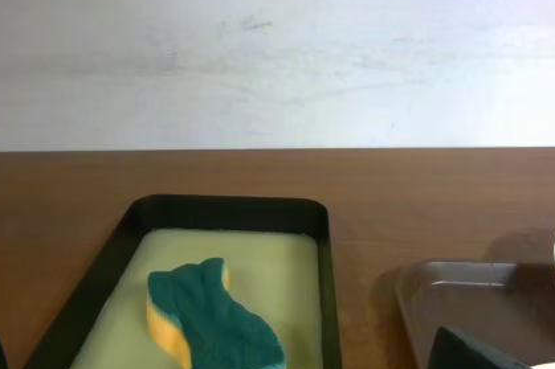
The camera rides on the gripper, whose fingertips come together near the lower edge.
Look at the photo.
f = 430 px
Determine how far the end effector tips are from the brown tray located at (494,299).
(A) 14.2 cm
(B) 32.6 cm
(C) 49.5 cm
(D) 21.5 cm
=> (B) 32.6 cm
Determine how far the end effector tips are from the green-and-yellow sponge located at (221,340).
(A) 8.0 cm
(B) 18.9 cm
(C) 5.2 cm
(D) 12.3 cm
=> (B) 18.9 cm
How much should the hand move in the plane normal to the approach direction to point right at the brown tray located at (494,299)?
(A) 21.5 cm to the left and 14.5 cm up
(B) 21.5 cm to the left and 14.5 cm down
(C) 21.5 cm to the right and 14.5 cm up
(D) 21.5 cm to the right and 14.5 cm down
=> (D) 21.5 cm to the right and 14.5 cm down
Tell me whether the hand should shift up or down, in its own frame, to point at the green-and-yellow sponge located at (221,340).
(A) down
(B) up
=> (A) down
